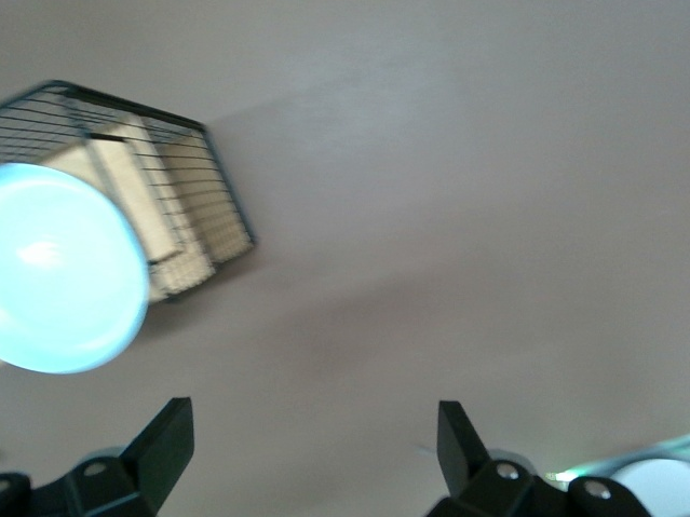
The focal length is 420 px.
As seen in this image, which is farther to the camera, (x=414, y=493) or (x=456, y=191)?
(x=414, y=493)

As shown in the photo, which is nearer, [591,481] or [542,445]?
[591,481]

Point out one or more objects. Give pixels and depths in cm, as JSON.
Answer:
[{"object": "plate", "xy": [64, 269], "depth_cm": 36.6}]

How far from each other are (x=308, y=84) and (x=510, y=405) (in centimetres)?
49.0

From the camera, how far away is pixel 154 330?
560 millimetres

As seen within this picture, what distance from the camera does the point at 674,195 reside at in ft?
1.631

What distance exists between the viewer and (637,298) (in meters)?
0.527

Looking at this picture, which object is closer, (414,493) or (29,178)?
(29,178)

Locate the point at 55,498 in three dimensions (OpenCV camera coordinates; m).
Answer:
(-0.071, 0.059, 0.102)

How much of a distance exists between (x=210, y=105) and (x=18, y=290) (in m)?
0.278

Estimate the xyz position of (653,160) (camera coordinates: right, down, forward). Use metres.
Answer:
(0.366, -0.117, 0.489)

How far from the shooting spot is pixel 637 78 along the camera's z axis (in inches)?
18.54

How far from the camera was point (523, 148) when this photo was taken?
0.492m

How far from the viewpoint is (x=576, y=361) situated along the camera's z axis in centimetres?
54.8

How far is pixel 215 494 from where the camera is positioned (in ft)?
2.007

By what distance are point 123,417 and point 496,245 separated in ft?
1.842

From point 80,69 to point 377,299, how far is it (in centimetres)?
45.3

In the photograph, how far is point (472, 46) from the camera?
1.545 feet
